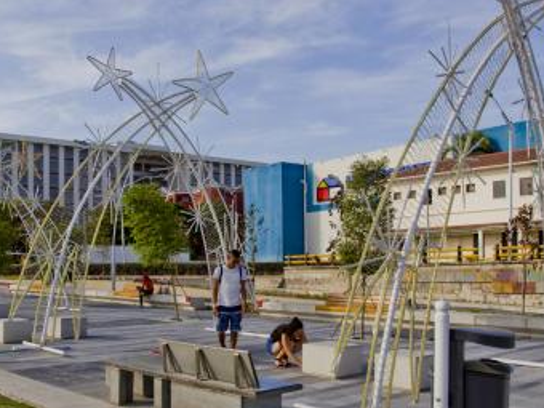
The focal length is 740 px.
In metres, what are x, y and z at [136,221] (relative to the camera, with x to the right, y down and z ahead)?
(-6.73, 0.88, 36.17)

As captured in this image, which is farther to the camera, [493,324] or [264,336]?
[493,324]

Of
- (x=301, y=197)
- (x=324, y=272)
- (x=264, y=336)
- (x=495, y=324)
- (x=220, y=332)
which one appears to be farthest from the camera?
(x=301, y=197)

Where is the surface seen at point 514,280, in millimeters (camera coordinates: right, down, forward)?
(9616, 3075, 30216)

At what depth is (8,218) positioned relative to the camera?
49740mm

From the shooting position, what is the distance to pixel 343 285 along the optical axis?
125 ft

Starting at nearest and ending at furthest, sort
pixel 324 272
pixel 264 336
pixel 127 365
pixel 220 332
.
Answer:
pixel 127 365
pixel 220 332
pixel 264 336
pixel 324 272

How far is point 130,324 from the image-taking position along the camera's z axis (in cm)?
1881

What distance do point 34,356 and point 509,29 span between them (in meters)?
8.92

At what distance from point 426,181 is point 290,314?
15381 millimetres

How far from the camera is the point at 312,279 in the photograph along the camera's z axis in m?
40.1

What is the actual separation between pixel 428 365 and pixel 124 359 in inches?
150

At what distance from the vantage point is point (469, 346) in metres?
14.5

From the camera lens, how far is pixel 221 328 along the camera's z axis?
37.8ft

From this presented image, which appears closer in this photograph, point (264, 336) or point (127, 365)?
point (127, 365)

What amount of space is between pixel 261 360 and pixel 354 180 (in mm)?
27572

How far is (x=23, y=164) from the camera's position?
20.4m

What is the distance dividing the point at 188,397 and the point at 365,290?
2.87m

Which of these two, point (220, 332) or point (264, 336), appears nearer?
point (220, 332)

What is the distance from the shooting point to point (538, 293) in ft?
96.3

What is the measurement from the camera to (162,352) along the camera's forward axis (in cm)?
769

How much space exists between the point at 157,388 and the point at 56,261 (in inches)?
280

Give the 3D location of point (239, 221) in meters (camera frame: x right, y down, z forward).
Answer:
(-2.21, 1.18, 49.04)
